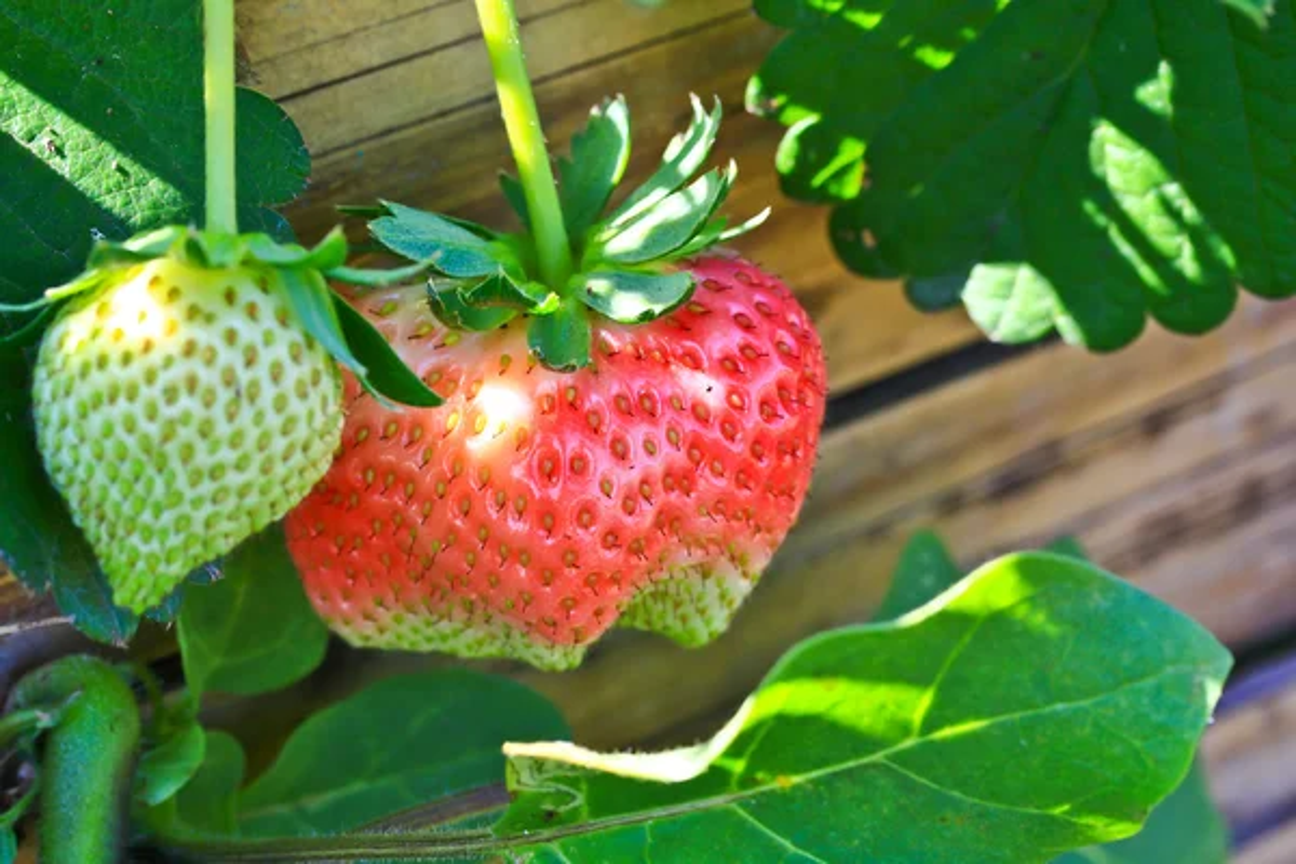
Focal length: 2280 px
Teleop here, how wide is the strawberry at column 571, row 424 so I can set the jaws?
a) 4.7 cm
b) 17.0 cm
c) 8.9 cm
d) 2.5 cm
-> a
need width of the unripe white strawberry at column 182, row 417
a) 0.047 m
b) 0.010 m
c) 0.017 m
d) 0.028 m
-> d
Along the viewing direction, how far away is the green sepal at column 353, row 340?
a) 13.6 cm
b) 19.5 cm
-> b
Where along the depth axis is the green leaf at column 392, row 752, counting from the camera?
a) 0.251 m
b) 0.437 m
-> a
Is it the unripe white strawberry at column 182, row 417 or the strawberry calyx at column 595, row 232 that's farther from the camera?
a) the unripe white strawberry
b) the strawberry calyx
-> b
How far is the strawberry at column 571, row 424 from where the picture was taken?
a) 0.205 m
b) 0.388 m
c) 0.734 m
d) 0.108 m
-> a
